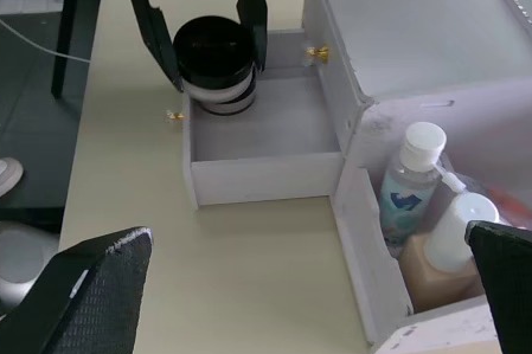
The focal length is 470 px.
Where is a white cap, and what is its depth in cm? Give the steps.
Location: (423, 146)
Opposite edges: (416, 170), (429, 123)
Size in the image = sqrt((429 - 416)**2 + (170 - 123)**2) = 49 px
Real size ~ 2.7 cm
Distance = focal length * real size / size in the image = 470 * 2.7 / 49 = 25.9 cm
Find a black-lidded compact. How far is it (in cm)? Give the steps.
Location: (212, 45)
Opposite edges: (207, 16), (229, 115)
Size in the image = sqrt((229 - 207)**2 + (115 - 16)**2) = 101 px
Real size ~ 7.9 cm
Distance = focal length * real size / size in the image = 470 * 7.9 / 101 = 36.8 cm
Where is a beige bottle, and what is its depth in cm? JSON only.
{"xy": [436, 262], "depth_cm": 25.7}
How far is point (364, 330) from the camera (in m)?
0.32
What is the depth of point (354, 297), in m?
0.33
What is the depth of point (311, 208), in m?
0.37
